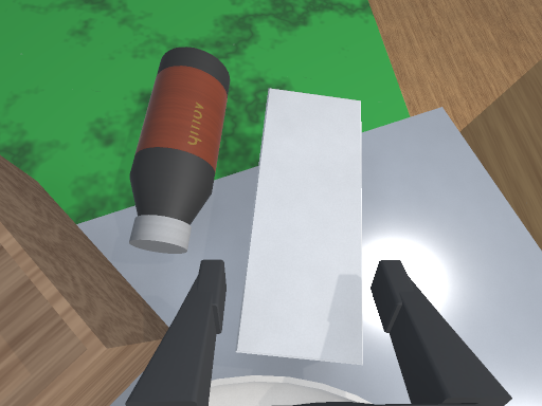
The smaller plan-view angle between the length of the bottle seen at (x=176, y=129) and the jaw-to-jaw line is 85 degrees.
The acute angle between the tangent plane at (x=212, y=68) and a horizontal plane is 38 degrees.
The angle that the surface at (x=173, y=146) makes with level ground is 7 degrees.
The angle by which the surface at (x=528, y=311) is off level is 0 degrees.
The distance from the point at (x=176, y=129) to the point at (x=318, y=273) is 0.105 m.
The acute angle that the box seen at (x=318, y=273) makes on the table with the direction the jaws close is 84 degrees.
